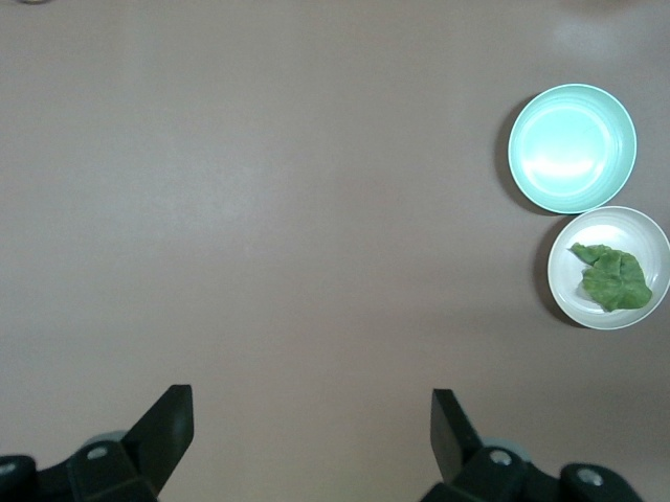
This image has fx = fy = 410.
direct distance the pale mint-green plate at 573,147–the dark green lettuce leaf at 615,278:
22 centimeters
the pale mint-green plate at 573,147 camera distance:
64 centimeters
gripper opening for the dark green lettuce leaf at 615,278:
9 centimeters
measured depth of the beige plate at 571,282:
66 centimeters
